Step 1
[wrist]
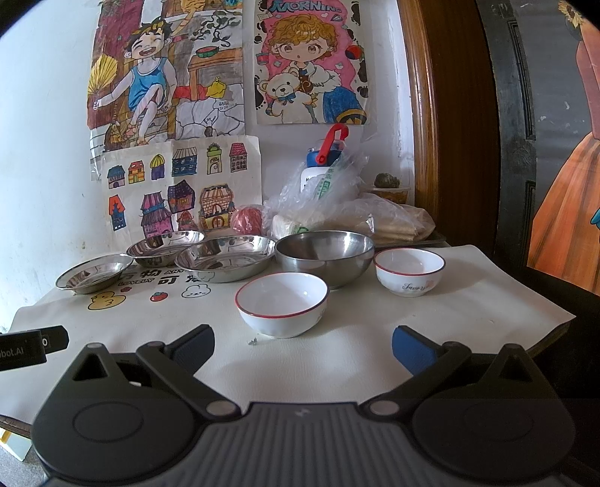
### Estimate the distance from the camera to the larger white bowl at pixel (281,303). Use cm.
That's 28.5 centimeters.

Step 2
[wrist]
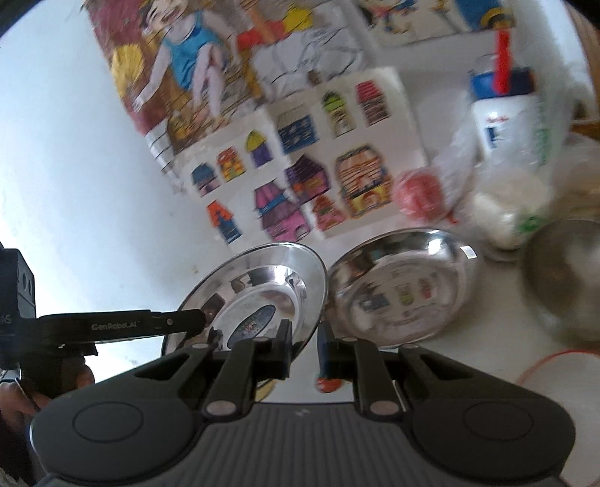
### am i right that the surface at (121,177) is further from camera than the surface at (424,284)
yes

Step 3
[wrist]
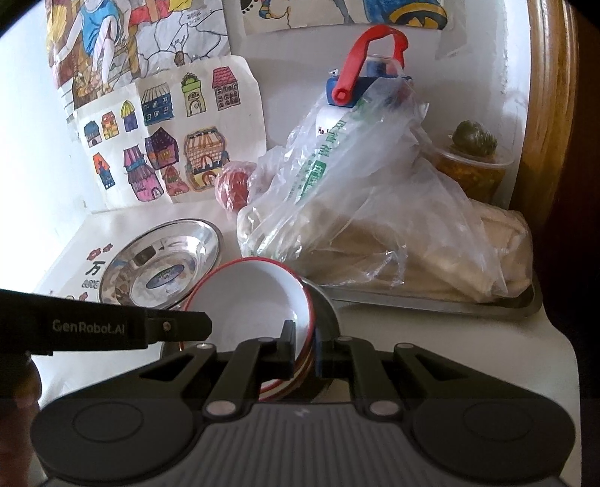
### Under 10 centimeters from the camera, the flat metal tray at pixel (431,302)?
no

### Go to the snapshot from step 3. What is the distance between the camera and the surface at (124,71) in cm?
Looks like 29.5 centimeters.

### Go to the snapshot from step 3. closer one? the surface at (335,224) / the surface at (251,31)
The surface at (335,224).

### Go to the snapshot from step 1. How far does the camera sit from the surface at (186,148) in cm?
About 53.2 centimeters from the camera.

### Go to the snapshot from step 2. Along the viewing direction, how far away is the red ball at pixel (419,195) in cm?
I'd say 32.3 centimeters.

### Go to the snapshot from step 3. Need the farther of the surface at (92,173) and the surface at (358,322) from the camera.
The surface at (92,173), by depth.

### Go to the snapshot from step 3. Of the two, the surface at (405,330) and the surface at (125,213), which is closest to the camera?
The closer one is the surface at (405,330).

